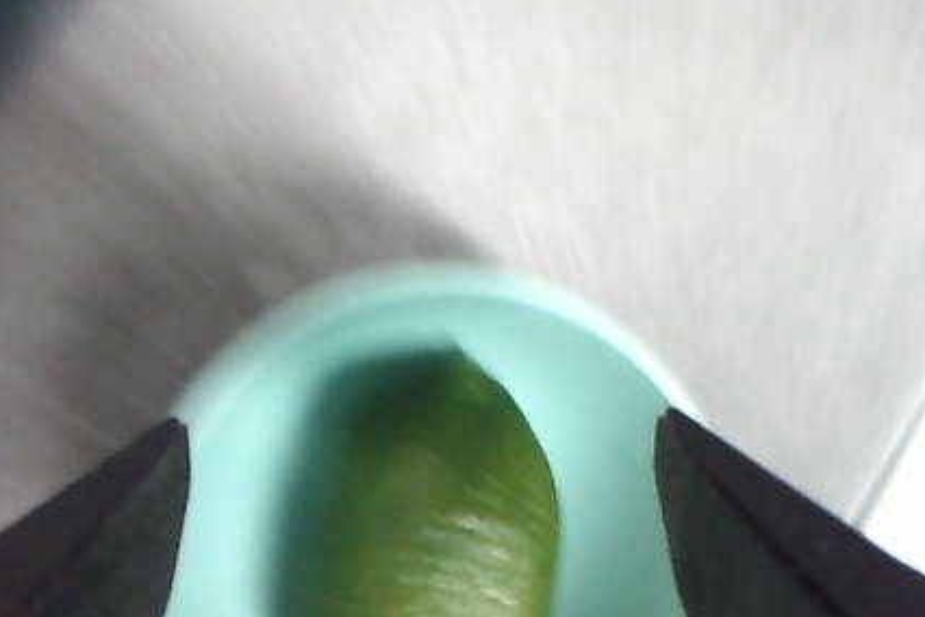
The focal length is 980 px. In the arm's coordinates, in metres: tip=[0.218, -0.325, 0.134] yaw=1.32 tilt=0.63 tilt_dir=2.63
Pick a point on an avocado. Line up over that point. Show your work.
Avocado: pixel (433, 572)
Where the gripper would land: (360, 447)
Gap right in the image ~ 0.013 m
Gap up in the image ~ -0.022 m
Image right, in the arm's axes = (cos(yaw), sin(yaw)) = (cos(1.32), sin(1.32)) = (0.248, 0.969)
Image up, in the arm's axes = (-sin(yaw), cos(yaw)) = (-0.969, 0.248)
Move = gap right * image right + gap up * image up = 0.013 * (0.248, 0.969) + (-0.022) * (-0.969, 0.248) = (0.025, 0.007) m
New position = tip + move = (0.218, -0.325) + (0.025, 0.007) = (0.243, -0.318) m
Distance to move = sqrt(0.025**2 + 0.007**2) = 0.026 m
Lined up already (within 0.02 m)? 0.026 >= 0.02, so no
